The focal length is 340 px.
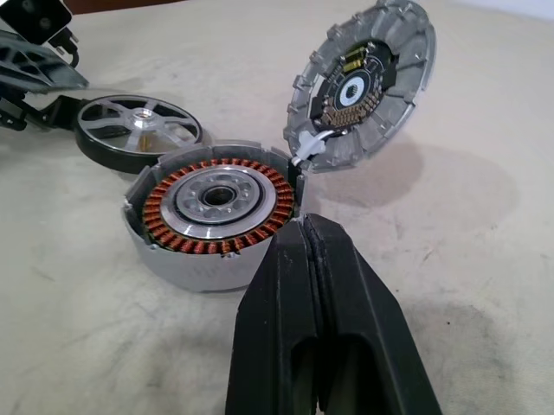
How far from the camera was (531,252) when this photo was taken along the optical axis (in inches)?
6.77

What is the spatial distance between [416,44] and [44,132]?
29.7cm

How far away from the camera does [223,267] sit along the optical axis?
14.7 cm

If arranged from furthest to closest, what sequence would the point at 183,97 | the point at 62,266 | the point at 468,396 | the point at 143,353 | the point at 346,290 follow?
the point at 183,97 > the point at 62,266 > the point at 143,353 > the point at 468,396 > the point at 346,290

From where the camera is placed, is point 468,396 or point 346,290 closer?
point 346,290

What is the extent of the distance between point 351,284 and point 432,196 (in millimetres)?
166

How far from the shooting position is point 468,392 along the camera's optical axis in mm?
125

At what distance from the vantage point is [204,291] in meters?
0.165

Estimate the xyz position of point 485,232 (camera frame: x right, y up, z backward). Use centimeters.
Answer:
(11.6, -1.3, -18.4)

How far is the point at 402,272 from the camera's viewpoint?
0.167m

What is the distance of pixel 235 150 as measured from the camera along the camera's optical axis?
210 millimetres

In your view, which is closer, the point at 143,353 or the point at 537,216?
the point at 143,353

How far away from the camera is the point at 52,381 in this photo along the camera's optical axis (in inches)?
5.40

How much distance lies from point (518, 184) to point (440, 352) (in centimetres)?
13.7

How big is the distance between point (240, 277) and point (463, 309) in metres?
0.100

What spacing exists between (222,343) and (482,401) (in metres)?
0.101

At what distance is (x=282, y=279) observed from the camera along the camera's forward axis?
0.067 metres

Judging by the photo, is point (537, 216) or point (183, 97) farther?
point (183, 97)

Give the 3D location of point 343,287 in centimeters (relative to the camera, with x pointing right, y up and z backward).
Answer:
(1.4, -1.5, -6.5)

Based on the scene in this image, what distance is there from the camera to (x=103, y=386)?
0.443 feet

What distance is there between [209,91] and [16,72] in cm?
16.2

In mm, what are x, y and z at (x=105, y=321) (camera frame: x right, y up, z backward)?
(-76, -52, -156)

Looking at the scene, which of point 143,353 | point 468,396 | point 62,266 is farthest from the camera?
point 62,266
